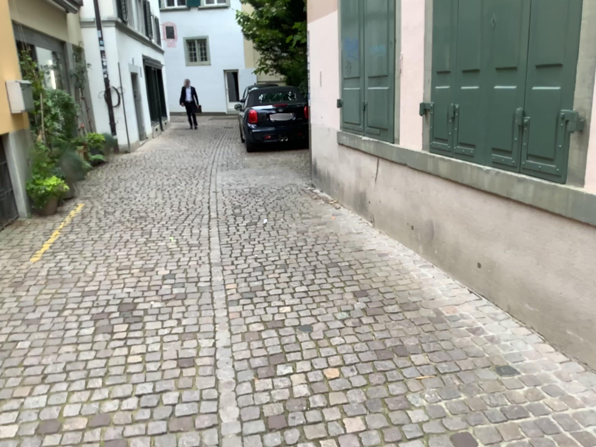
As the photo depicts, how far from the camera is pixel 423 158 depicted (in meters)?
3.81

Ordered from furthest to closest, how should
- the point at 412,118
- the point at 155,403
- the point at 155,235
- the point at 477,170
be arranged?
the point at 155,235, the point at 412,118, the point at 477,170, the point at 155,403

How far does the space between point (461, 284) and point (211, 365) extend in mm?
1837

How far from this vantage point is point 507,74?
2754 millimetres

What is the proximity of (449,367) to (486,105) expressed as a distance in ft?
5.20

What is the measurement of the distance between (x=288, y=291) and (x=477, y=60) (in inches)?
77.4

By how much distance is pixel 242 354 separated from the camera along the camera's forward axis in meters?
2.75

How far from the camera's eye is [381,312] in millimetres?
3141

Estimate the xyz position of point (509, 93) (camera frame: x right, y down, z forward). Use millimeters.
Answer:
(1225, -737, 2758)

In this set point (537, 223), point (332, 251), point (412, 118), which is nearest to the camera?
point (537, 223)

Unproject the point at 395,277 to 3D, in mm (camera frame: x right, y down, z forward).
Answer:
(772, 400, 3666)

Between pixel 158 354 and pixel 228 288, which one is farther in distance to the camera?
pixel 228 288

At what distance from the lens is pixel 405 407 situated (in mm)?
2221

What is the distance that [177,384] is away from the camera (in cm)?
248

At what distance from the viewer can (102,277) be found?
12.8 ft

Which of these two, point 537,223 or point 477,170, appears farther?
point 477,170

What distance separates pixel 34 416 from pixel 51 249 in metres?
2.75

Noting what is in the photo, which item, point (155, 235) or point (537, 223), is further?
point (155, 235)

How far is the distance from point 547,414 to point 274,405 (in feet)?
3.93

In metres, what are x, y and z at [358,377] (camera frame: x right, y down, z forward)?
(0.33, 0.78, 2.47)

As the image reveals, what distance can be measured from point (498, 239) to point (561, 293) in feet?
1.82

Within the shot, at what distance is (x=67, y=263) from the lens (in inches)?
167

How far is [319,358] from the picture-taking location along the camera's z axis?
8.73 ft
